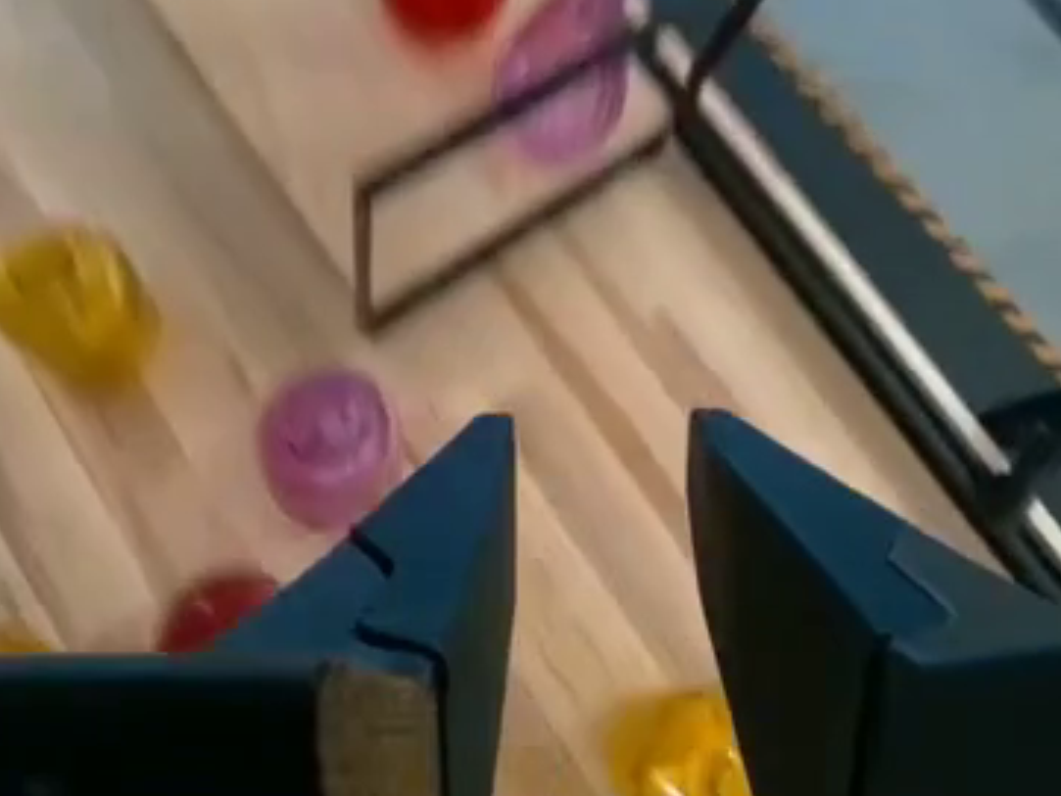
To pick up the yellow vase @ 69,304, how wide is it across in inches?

2.3

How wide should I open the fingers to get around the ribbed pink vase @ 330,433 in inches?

2.2

